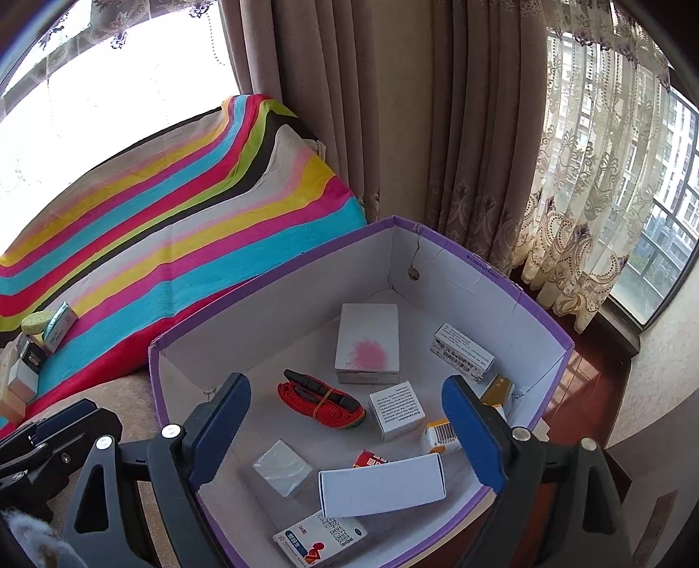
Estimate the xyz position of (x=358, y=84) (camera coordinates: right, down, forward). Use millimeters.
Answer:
(29, -466, 440)

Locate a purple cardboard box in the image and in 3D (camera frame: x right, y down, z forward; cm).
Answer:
(271, 284), at (-7.0, -1.7, 25.3)

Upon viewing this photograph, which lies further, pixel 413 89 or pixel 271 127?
pixel 413 89

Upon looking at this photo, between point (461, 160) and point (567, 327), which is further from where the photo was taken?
point (567, 327)

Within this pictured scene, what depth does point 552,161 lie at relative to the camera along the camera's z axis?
568 millimetres

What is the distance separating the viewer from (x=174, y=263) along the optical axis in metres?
0.289

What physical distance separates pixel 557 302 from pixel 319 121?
0.933m

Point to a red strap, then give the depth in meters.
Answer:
(323, 403), 0.217 meters

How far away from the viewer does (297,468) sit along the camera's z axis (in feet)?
0.645

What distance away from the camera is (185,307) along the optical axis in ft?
0.759

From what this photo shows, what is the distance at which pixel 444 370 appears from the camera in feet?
0.942

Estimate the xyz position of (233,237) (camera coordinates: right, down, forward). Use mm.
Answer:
(-138, -81, 309)

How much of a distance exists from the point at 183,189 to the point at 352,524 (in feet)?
1.960

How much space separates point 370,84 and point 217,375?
0.621m

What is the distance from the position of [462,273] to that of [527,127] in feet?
1.922

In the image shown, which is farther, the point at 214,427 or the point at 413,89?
the point at 413,89

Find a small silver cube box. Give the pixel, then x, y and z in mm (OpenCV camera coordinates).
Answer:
[283,468], at (-52, 142, 197)

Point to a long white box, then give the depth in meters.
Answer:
(382, 485), 0.146 meters

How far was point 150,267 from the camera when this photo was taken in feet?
0.952

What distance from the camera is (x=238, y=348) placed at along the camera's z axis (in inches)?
10.65

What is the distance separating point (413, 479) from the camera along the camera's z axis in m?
0.146
